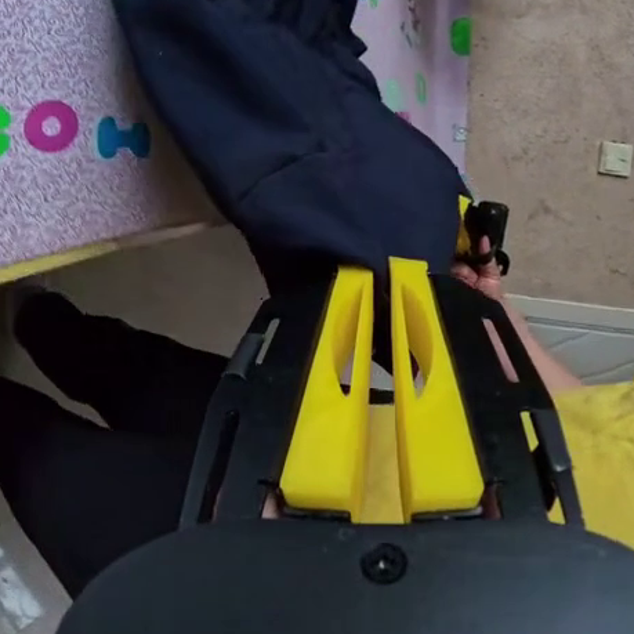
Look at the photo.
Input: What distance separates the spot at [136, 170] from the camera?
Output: 11.5in
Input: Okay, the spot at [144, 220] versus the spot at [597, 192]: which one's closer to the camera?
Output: the spot at [144, 220]
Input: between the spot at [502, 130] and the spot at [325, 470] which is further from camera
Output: the spot at [502, 130]
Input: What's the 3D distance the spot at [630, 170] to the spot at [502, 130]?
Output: 16.7in
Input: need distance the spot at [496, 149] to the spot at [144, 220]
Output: 42.7in
